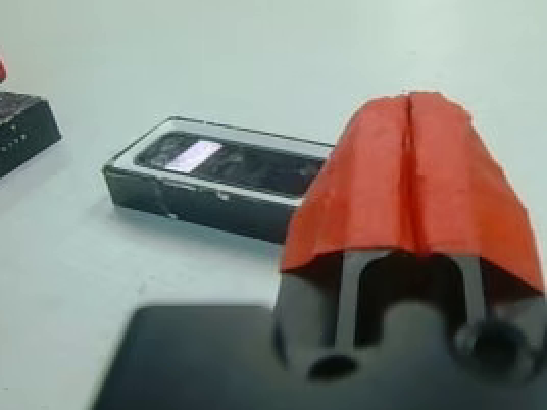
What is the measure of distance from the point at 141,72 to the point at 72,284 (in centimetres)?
19.6

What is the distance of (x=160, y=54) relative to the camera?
43.8 cm

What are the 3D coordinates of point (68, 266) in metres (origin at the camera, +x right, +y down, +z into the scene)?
(-0.081, 0.024, 0.272)

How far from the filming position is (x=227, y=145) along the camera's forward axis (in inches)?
11.28

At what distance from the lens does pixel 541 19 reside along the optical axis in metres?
0.413

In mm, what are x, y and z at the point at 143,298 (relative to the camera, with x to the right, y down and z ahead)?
(-47, 35, 250)

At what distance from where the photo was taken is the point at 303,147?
0.275 metres

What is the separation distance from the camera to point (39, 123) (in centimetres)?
34.8

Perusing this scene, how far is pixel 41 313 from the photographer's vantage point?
0.830 feet

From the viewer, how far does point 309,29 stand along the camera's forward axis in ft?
1.461

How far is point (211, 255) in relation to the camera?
26.3 centimetres

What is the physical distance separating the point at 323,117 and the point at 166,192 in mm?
104

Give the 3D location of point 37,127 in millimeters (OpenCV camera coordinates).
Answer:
(-120, -41, 347)

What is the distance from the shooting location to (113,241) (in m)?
0.281
